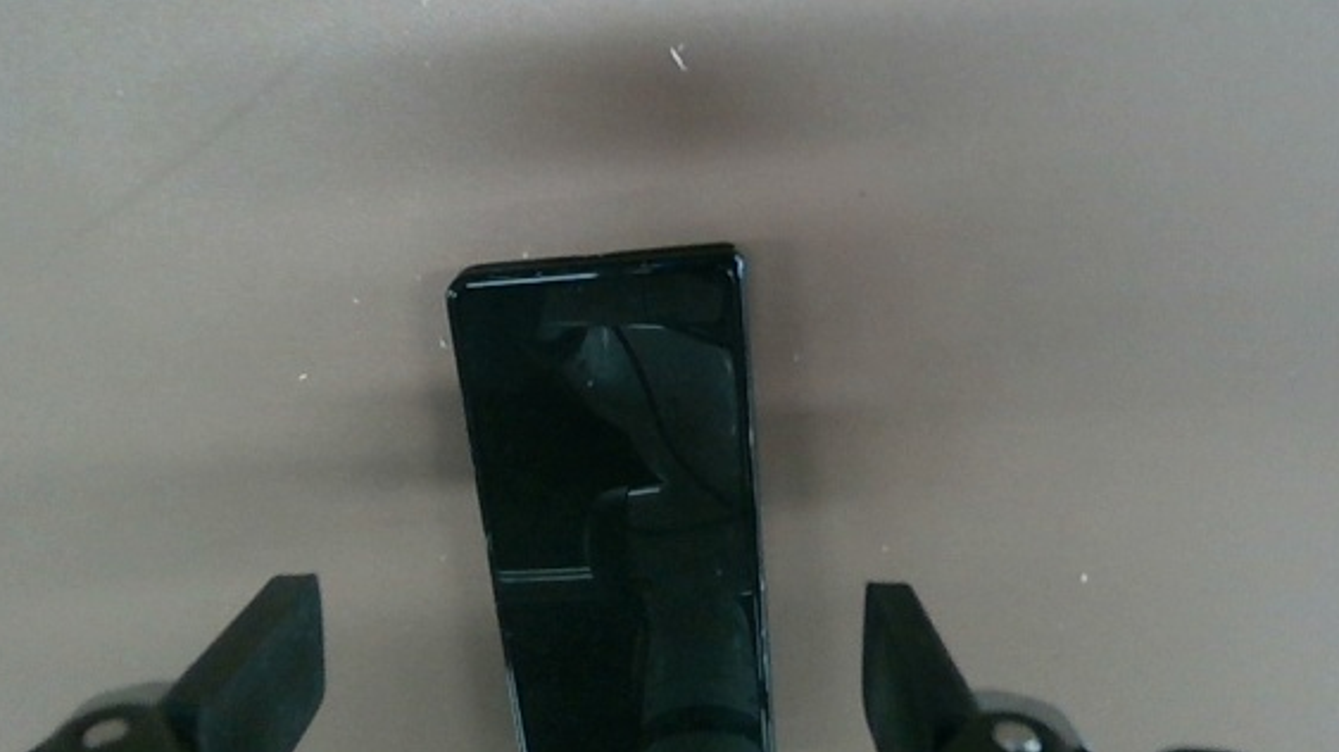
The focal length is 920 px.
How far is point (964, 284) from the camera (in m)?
0.228
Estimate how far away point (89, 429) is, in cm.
23.7
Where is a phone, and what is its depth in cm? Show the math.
Location: (605, 370)
Edge pixels: (487, 532), (757, 514)
Apparent size = sqrt((757 - 487)**2 + (532 - 514)**2) = 271 px
True size ~ 6.9 cm
Distance from the camera = focal length * true size / apparent size = 920 * 6.9 / 271 = 23.4 cm
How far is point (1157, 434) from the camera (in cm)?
24.1
